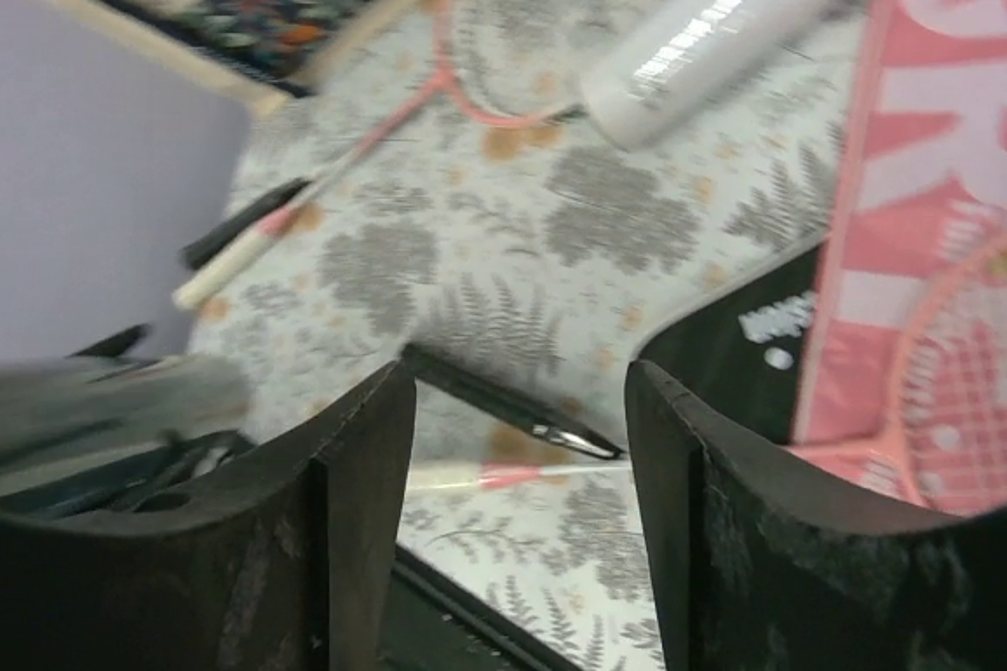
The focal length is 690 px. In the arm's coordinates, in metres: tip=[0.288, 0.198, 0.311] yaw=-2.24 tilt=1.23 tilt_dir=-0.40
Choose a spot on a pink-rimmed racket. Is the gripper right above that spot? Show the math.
Pink-rimmed racket: at (974, 438)
Spot straight below the gripper: (824, 436)
Error right in the picture ~ 0.067 m
Error up in the picture ~ -0.004 m
Picture right, in the arm's axes = (cos(yaw), sin(yaw)) = (cos(-2.24), sin(-2.24)) = (-0.620, -0.784)
Picture up, in the arm's axes = (-sin(yaw), cos(yaw)) = (0.784, -0.620)
Move = error right * picture right + error up * picture up = 0.067 * (-0.620, -0.784) + (-0.004) * (0.784, -0.620) = (-0.045, -0.050) m
Target = tip + move = (0.288, 0.198) + (-0.045, -0.050) = (0.243, 0.148) m
Distance to move = sqrt((-0.045)**2 + (-0.050)**2) = 0.067 m
Lined up (within 0.02 m)? 0.067 >= 0.02, so no
